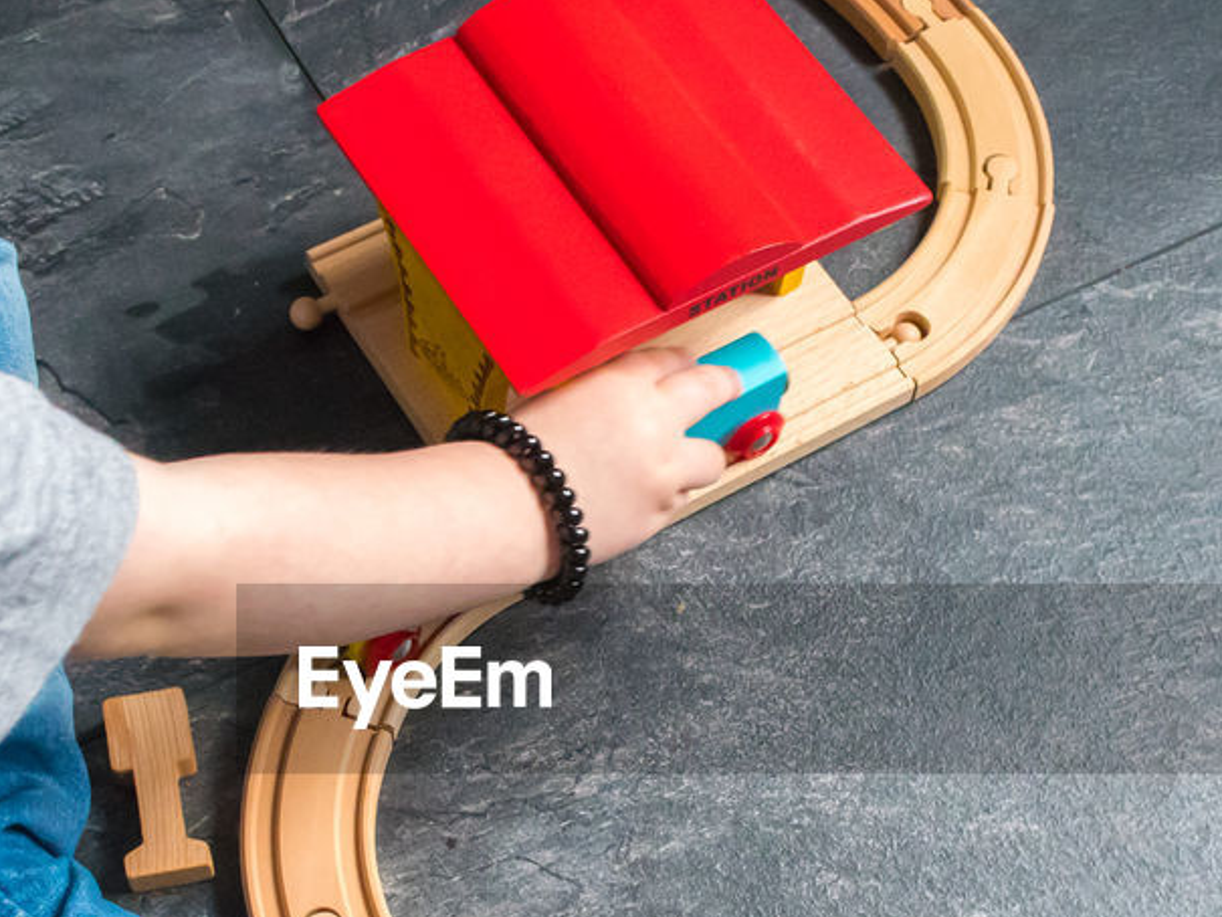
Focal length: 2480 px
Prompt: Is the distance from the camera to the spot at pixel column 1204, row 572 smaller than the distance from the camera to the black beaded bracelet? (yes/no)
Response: no

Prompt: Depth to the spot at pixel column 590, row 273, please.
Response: around 69.0 cm

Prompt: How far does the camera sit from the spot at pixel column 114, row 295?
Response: around 83.7 cm

